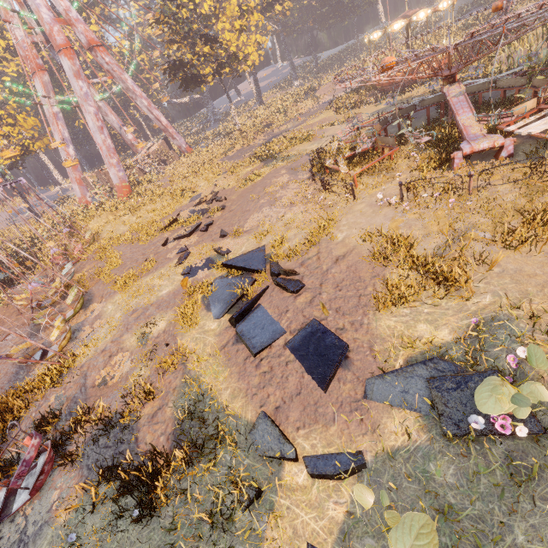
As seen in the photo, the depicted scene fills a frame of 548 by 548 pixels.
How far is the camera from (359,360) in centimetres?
595

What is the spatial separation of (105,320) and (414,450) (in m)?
12.4

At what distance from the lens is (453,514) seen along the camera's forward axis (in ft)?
12.1

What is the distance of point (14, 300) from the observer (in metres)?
14.9

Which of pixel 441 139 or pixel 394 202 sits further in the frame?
pixel 441 139

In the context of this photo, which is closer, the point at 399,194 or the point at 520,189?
the point at 520,189

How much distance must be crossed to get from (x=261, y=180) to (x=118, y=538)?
18523 mm

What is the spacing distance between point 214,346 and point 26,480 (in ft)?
17.2

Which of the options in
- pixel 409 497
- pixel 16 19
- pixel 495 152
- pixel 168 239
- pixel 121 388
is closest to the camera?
pixel 409 497

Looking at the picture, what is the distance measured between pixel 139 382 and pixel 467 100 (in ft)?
52.5

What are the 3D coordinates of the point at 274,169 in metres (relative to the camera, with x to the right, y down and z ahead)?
(0.03, -7.72, 20.16)

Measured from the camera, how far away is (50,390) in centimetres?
923

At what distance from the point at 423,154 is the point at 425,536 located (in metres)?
13.8

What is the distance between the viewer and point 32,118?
113 ft

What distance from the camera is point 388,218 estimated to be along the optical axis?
9.32 m

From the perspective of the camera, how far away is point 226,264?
1048 centimetres

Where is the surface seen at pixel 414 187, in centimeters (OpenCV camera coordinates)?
(532, -328, 1035)

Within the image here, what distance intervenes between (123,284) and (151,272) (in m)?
1.36

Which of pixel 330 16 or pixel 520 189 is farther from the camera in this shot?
pixel 330 16

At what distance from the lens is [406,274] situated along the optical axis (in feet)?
24.0

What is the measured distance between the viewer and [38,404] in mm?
8953

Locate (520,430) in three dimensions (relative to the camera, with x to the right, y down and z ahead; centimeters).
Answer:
(339, 215, 378)

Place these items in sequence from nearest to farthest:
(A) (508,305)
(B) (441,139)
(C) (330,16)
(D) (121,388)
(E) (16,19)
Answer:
(A) (508,305) → (D) (121,388) → (B) (441,139) → (E) (16,19) → (C) (330,16)
